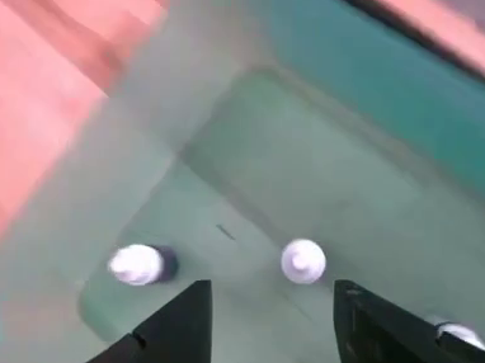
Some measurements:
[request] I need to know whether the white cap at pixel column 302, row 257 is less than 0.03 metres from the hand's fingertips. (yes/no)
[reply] No
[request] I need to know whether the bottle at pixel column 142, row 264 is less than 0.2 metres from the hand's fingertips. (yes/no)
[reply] Yes
